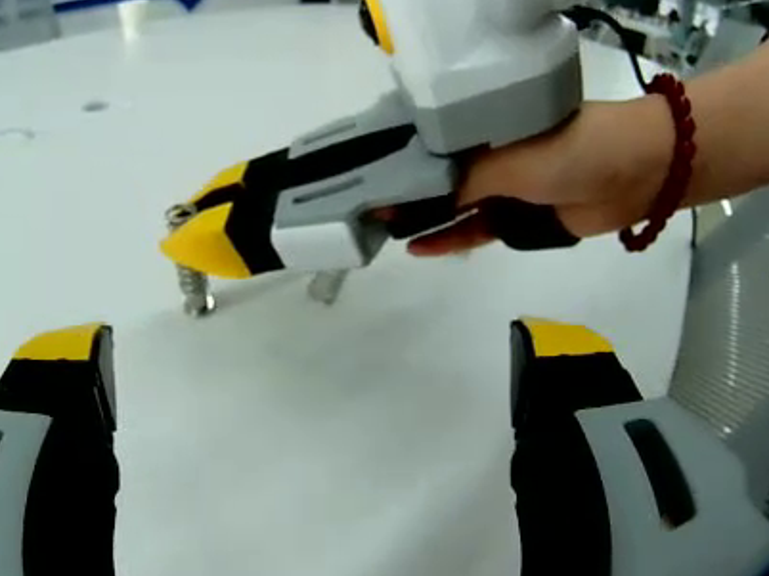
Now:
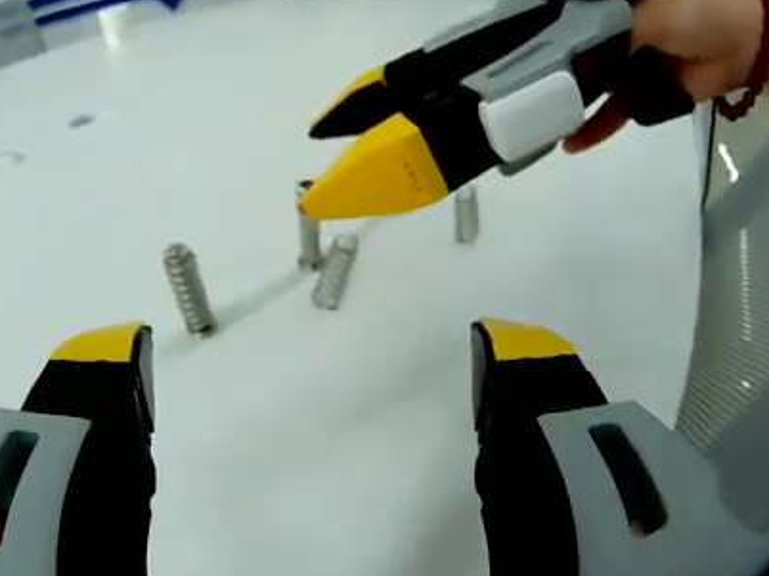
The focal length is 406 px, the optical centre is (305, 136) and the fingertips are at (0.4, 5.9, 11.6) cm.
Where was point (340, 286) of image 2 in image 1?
[337, 281]
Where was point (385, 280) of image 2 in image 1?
[381, 280]
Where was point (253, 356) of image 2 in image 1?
[249, 344]
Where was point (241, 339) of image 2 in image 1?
[238, 325]
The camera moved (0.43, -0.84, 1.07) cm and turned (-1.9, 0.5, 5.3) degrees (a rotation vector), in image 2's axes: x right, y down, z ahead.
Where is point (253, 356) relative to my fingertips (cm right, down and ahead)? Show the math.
In image 1: (249, 344)
Lens distortion: too large to triangulate
Depth ≈ 18.1 cm
Right of the camera ≈ -2.6 cm
Down from the camera ≈ 11.1 cm
Offset = (right, down, depth) - fingertips = (-2.6, 11.1, 18.1) - (0.4, 5.9, 11.6) = (-3.0, 5.2, 6.5) cm
Is that point where the fingertips would close? no
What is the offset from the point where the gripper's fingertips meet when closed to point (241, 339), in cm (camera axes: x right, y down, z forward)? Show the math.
In image 1: (238, 325)
Lens distortion: too large to triangulate
Depth ≈ 19.1 cm
Right of the camera ≈ -3.3 cm
Down from the camera ≈ 10.6 cm
Offset = (right, down, depth) - fingertips = (-3.3, 10.6, 19.1) - (0.4, 5.9, 11.6) = (-3.7, 4.7, 7.5) cm
Is that point where the fingertips would close? no
